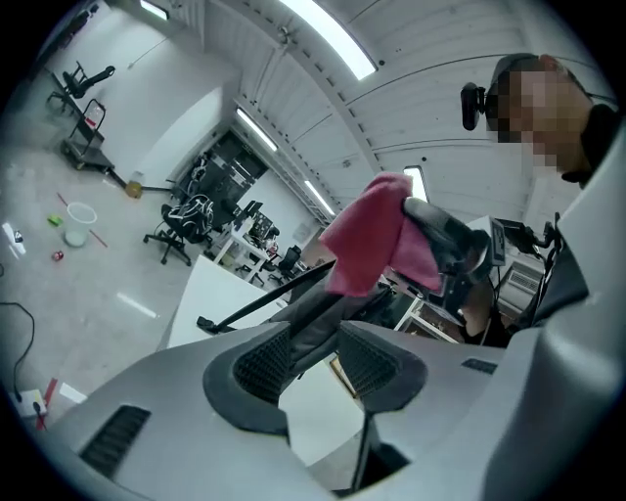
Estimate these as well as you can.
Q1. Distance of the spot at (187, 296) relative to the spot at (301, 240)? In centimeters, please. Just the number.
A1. 478.3

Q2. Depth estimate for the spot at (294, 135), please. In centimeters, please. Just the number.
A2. 271.0

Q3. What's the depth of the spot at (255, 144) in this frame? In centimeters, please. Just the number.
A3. 368.2

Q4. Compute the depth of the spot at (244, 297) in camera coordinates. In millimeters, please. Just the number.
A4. 639

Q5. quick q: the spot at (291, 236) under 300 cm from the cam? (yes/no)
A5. no

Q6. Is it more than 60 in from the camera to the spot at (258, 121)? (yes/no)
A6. yes

